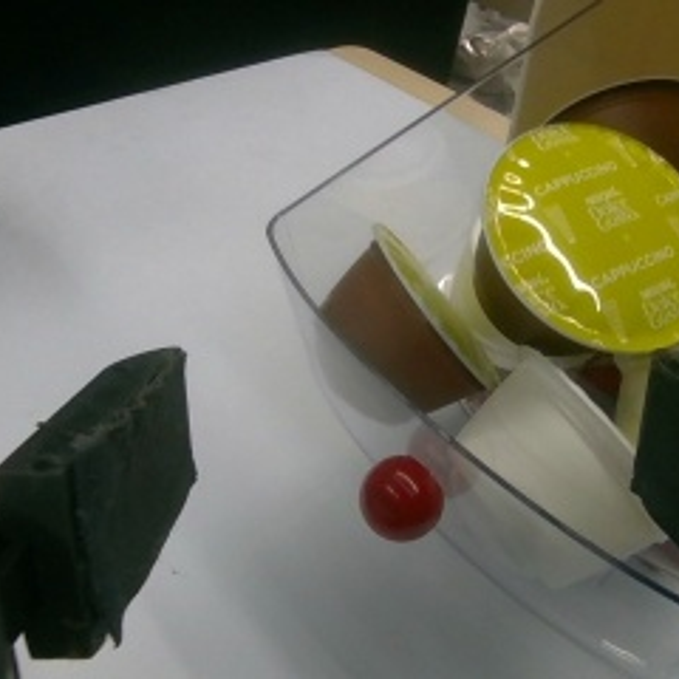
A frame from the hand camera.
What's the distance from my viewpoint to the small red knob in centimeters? 11.6 centimeters
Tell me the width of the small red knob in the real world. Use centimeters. 1.6 centimeters
